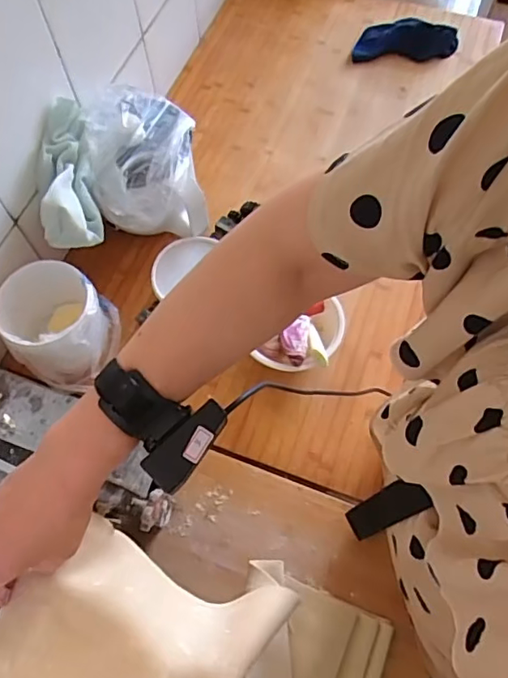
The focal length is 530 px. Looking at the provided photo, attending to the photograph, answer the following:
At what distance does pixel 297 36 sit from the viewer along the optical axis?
43.14 inches

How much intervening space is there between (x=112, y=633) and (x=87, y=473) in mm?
127

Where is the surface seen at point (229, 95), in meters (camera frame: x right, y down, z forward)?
(-0.047, -0.471, 1.023)

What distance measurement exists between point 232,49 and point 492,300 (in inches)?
38.61

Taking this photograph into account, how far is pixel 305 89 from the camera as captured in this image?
1.017m

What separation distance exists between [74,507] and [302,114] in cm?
85.5

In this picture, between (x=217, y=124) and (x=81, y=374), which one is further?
(x=217, y=124)

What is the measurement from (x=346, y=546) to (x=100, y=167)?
1.929ft

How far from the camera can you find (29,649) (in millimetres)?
397

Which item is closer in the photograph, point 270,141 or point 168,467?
point 168,467

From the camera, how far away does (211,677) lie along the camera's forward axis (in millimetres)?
388

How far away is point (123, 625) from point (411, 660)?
14.18 inches

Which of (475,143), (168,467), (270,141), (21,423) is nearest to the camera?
(475,143)

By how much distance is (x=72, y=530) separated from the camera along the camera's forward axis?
1.257 feet

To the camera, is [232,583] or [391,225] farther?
[232,583]

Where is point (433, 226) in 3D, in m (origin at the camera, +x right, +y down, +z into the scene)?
(0.091, -0.057, 0.273)

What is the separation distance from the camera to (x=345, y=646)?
0.583 m

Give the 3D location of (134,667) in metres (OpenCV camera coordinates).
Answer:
(-0.085, 0.233, 0.381)

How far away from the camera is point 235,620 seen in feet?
1.410

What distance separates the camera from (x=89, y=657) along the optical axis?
389mm

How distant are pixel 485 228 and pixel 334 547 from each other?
1.630 ft

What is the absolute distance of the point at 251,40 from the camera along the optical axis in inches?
42.37

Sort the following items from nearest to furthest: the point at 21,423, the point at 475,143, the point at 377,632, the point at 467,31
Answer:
1. the point at 475,143
2. the point at 21,423
3. the point at 377,632
4. the point at 467,31
